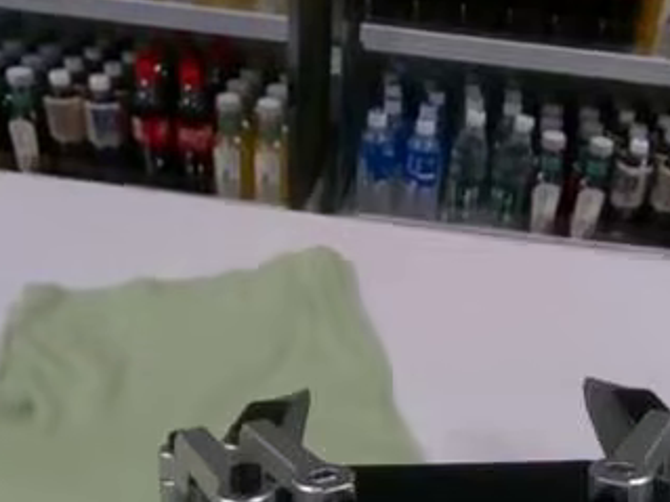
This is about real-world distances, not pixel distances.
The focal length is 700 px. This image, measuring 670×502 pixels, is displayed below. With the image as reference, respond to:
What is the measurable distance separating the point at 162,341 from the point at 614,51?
920mm

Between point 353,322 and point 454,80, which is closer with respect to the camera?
point 353,322

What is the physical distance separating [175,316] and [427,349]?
0.413ft

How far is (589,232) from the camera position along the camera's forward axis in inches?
46.03

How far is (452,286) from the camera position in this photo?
38.6cm

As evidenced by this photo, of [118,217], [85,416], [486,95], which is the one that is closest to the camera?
[85,416]

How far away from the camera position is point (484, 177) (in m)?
1.18

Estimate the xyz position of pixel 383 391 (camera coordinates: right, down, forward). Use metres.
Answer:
(0.023, 0.064, 0.318)

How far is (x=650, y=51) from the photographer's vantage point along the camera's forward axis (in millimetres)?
1034

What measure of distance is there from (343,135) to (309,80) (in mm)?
131

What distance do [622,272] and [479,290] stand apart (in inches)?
3.74

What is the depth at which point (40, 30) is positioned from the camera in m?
1.43

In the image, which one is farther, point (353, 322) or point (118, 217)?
point (118, 217)

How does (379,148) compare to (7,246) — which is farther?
(379,148)

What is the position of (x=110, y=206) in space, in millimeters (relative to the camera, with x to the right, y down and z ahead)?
(-134, -27, 445)

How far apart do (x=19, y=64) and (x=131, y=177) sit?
0.956 ft

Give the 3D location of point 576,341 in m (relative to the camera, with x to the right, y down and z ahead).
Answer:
(0.126, 0.047, 0.350)

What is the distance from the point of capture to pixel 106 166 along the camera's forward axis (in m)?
1.30

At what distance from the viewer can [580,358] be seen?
33.9 centimetres

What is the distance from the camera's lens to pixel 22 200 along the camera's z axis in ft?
1.47

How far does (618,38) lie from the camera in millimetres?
1052

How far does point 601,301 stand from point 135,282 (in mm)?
254

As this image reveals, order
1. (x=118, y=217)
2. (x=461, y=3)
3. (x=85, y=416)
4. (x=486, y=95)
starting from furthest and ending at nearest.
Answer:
(x=486, y=95) → (x=461, y=3) → (x=118, y=217) → (x=85, y=416)
